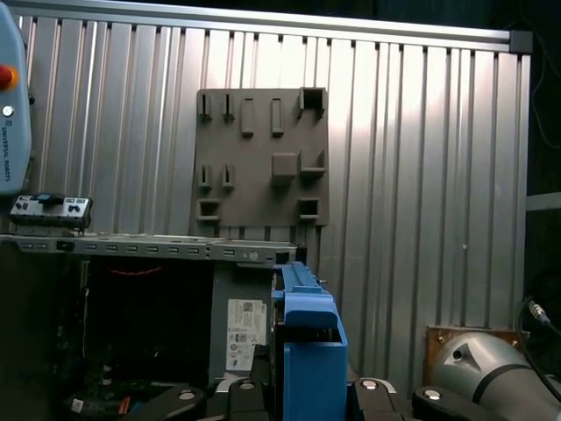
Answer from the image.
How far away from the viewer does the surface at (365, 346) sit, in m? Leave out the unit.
0.541
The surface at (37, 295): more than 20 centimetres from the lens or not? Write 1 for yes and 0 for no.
1
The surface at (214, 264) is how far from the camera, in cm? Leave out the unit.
38.4
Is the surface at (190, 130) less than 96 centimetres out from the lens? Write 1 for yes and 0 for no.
1
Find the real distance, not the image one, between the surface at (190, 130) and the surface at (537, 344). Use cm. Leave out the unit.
155.0
